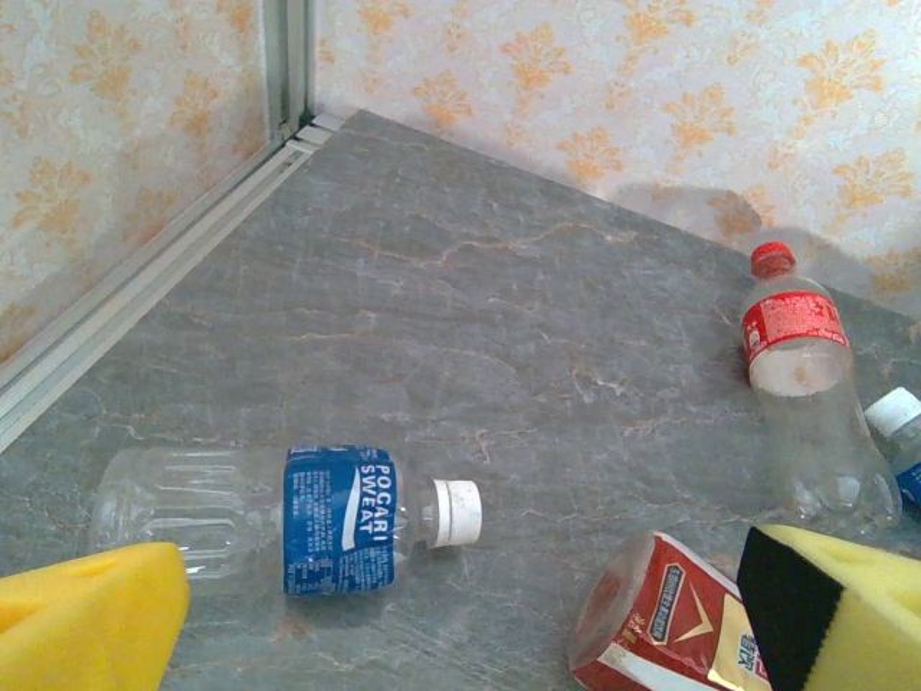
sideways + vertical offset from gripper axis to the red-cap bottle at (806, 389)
right by 21.8 centimetres, down by 10.6 centimetres
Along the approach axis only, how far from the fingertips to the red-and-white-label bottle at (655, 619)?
8.8 centimetres
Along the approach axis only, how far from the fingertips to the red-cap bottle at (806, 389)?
24.1 centimetres
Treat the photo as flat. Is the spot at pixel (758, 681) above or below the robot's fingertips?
below
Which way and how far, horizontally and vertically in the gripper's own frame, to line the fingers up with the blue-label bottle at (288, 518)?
left by 7.0 centimetres, down by 9.1 centimetres
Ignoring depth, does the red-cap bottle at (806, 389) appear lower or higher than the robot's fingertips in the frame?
higher
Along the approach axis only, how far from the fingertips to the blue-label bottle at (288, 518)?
10.5 centimetres
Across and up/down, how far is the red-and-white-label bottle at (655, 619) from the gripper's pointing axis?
right by 7.9 centimetres, down by 12.6 centimetres
